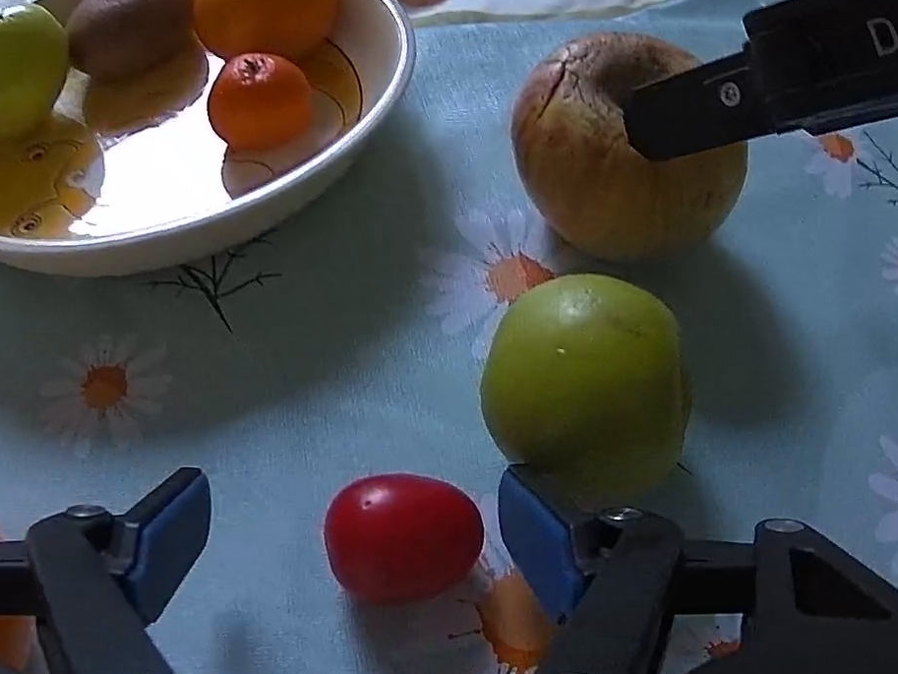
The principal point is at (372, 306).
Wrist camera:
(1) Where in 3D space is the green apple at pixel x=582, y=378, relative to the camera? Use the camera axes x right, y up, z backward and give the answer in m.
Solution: (0.043, -0.011, -0.133)
